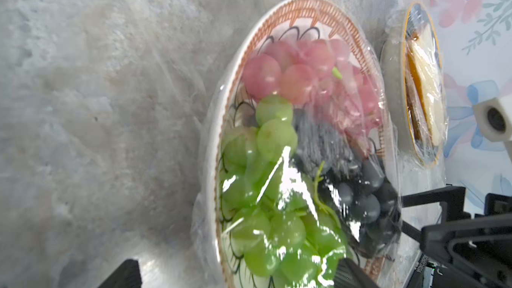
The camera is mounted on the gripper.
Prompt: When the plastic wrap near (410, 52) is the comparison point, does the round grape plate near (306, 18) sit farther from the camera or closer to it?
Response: Closer

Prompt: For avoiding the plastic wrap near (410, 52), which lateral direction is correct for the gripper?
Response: Left

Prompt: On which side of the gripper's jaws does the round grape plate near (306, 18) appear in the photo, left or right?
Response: Right

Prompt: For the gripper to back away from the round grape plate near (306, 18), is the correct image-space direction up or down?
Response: Down

